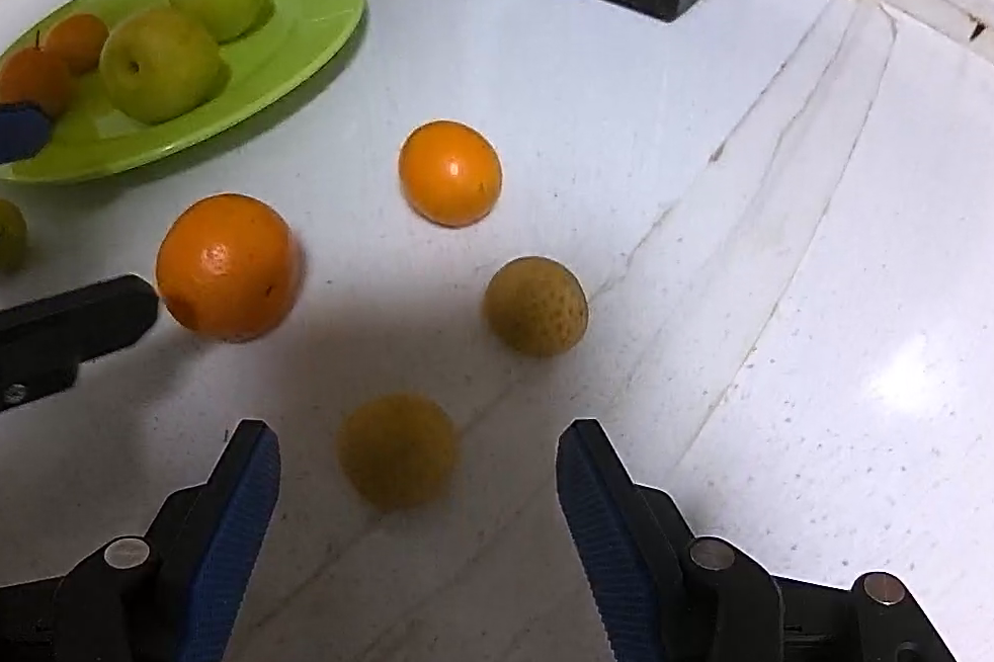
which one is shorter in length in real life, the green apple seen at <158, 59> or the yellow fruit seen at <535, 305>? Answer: the yellow fruit
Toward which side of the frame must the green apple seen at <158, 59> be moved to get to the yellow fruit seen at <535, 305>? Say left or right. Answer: right
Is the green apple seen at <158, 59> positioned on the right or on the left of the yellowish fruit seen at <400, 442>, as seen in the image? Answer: left
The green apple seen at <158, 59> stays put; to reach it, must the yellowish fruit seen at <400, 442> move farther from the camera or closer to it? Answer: farther
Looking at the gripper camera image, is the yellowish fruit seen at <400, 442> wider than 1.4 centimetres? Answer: yes
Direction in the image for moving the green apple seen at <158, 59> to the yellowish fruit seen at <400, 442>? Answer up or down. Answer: down
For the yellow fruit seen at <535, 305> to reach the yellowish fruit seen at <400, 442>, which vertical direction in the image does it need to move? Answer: down
